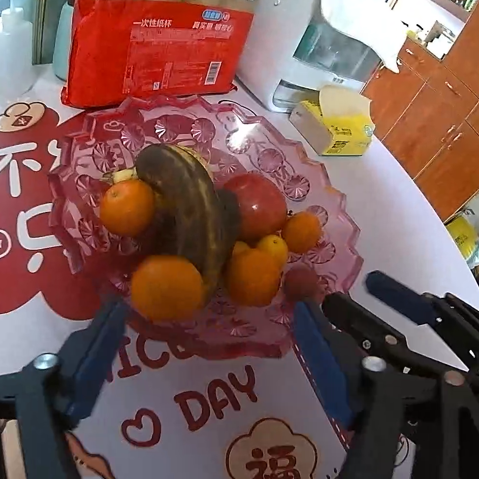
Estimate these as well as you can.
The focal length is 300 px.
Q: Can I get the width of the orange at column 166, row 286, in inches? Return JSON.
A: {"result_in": 1.6}
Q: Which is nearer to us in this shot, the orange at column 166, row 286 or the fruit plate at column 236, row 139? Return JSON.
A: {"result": "orange"}
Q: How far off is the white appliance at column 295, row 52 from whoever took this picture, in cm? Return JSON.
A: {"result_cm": 39.3}
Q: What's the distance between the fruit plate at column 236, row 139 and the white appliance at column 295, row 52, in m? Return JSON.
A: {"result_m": 0.209}
